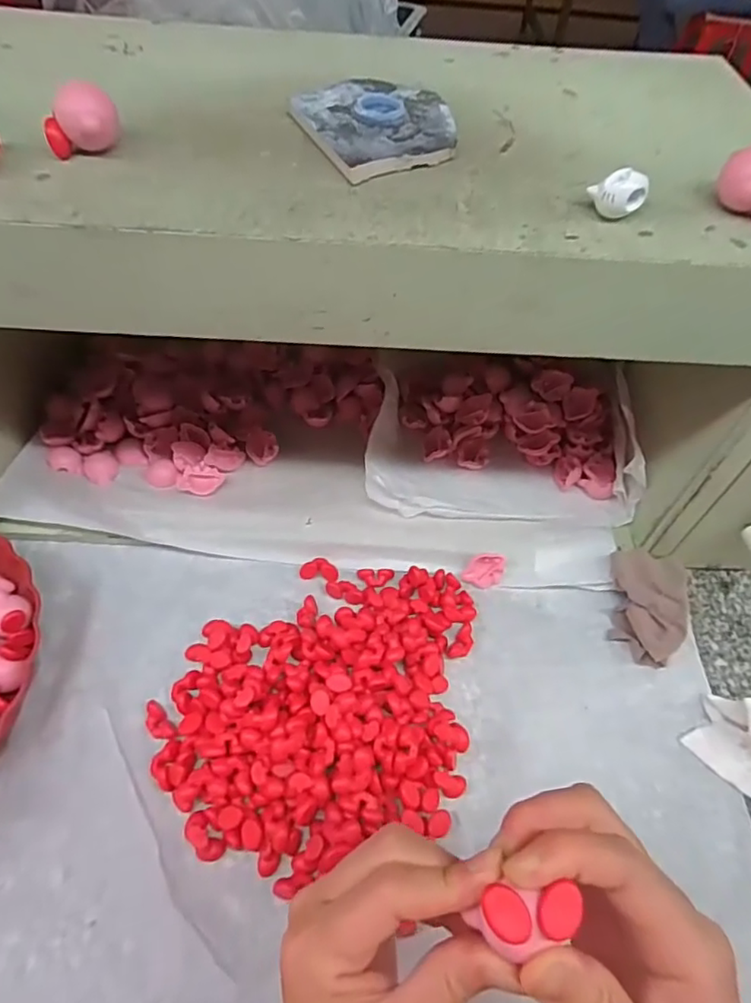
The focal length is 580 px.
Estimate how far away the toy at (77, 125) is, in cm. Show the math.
Edge pixels: (69, 82), (68, 159)
True span ≈ 3.9 cm
Apparent span = √((69 − 68)² + (159 − 82)²) = 77 px
Distance from the camera = focal length × true span ÷ apparent span = 580 × 3.9 ÷ 77 = 29.4 cm
